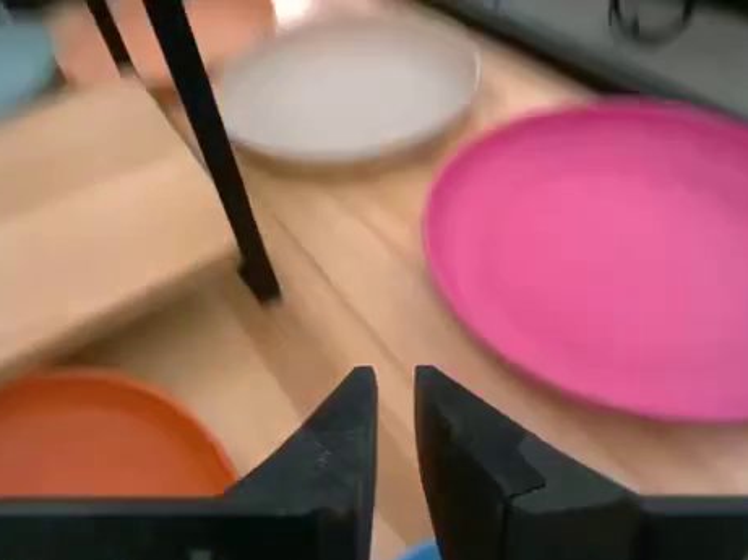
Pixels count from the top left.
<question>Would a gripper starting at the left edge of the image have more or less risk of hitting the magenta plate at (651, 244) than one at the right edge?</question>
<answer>less</answer>
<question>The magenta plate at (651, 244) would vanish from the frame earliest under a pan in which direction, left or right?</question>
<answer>left</answer>
